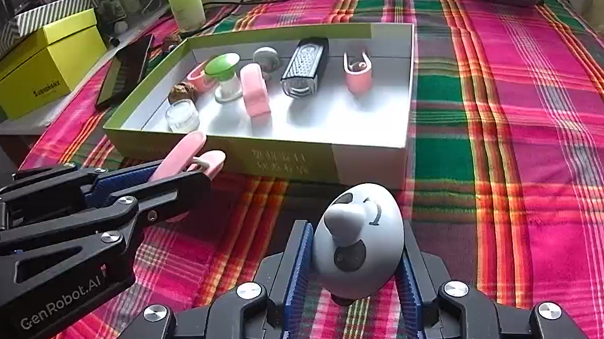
**Question:** Would you say the plaid cloth @ 548,183 is farther from the viewer than the white egg-shaped panda toy, or closer to the viewer?
**Answer:** farther

**Question:** Along the camera's axes, how far is it from the white egg-shaped panda toy @ 360,233 to the shallow green-and-white box @ 323,132 in each of left/right, up/down and forward/back? Give it in centimetres. Count left and up and forward as positive.
**Answer:** +2, +4, +12

**Question:** With the plaid cloth @ 548,183 as the reference, is the shallow green-and-white box @ 323,132 down or up on screen?
**Answer:** up

